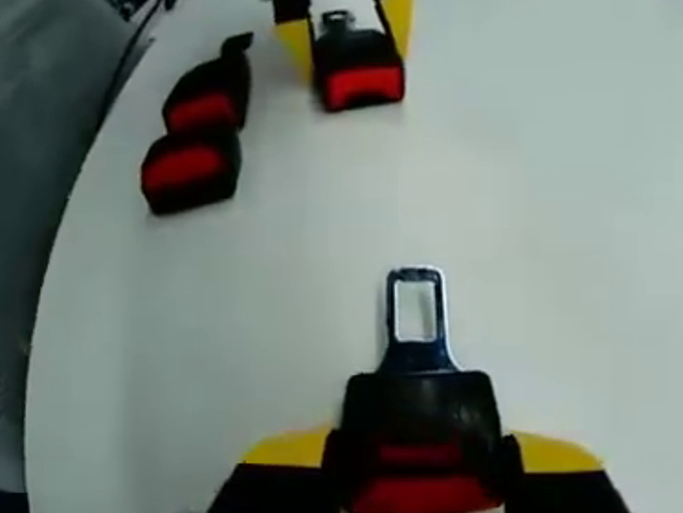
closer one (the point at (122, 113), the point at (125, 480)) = point at (125, 480)
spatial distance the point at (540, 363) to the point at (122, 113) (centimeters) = 35.0
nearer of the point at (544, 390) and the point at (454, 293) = point at (544, 390)
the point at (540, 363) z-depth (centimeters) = 13.1
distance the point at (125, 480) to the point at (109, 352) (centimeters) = 6.2
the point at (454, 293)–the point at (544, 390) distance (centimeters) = 5.4
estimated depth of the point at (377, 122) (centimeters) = 21.7
